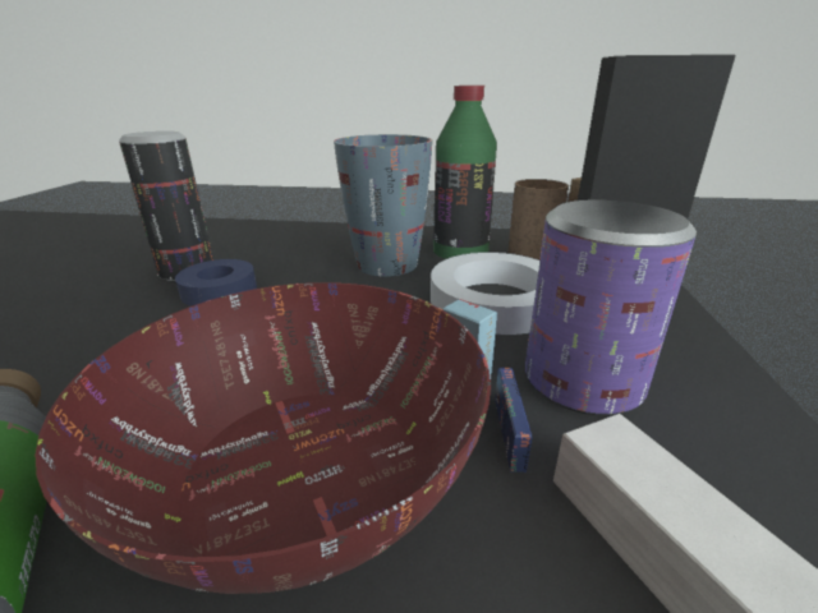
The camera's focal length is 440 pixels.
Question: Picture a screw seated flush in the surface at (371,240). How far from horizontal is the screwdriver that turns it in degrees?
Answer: 8

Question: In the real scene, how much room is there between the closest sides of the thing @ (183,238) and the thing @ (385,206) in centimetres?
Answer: 13.1

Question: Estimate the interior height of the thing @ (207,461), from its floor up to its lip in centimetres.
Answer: 6.0

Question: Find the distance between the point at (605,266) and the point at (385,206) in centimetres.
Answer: 22.8

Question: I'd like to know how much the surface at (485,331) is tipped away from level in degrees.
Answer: 90

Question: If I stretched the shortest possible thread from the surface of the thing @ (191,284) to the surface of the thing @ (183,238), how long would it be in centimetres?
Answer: 0.5

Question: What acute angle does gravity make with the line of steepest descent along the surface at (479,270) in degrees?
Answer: 0

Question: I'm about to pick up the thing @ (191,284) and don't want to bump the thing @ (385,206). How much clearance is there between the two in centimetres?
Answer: 9.8

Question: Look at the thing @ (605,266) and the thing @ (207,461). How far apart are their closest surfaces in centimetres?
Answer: 5.9

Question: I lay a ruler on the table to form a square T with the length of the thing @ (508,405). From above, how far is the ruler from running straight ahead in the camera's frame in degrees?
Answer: 88

